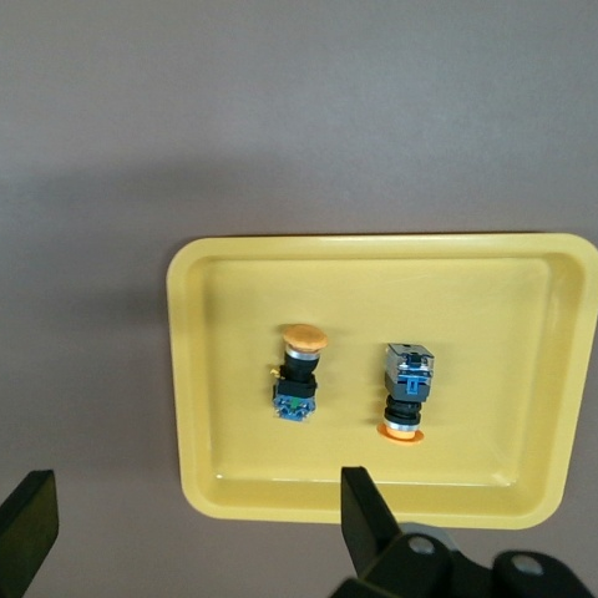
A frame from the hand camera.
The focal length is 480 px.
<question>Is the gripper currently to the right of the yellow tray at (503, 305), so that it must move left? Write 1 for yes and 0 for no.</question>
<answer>0</answer>
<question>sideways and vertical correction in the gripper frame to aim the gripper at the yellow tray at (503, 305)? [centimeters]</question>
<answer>right 23.9 cm, then up 2.9 cm</answer>
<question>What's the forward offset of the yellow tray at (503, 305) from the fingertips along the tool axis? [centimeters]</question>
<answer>23.5 cm</answer>
